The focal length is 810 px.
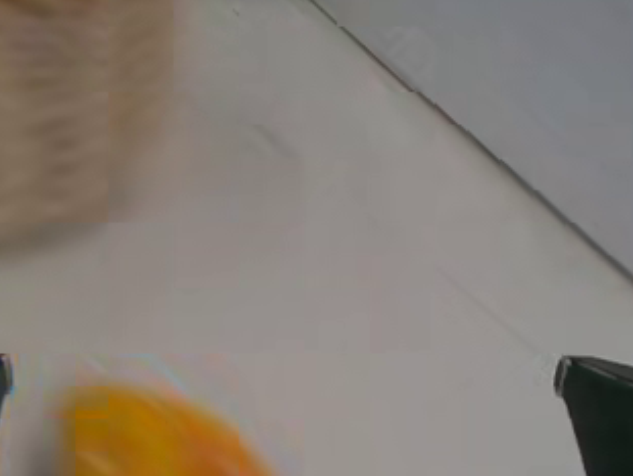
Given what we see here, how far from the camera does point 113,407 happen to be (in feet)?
0.620

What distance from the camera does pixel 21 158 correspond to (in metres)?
0.244

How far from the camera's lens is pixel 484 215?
1.375 ft

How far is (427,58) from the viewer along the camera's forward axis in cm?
47.1

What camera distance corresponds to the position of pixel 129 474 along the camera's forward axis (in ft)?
0.575

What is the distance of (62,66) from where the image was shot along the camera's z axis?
0.771ft

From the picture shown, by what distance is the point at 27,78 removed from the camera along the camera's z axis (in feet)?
0.749

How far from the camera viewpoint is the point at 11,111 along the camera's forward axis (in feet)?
0.761
